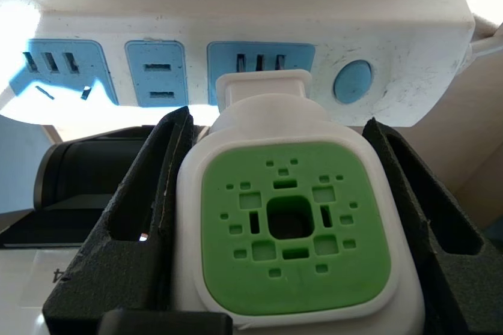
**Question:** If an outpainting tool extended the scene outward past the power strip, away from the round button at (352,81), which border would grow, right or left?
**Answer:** Left

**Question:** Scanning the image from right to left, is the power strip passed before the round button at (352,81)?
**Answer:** No

